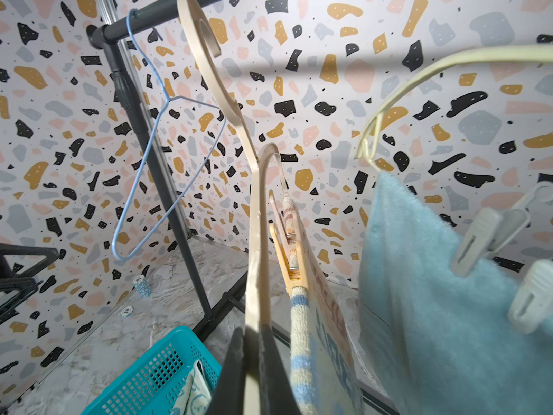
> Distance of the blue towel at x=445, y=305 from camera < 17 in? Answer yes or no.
Yes.
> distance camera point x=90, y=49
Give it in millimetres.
628 mm.
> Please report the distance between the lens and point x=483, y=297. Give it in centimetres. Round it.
21 cm.
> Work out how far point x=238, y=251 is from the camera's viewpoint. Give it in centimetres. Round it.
93 cm.
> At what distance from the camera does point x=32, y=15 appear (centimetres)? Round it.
51 cm.
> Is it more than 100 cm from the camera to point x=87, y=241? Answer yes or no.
No.
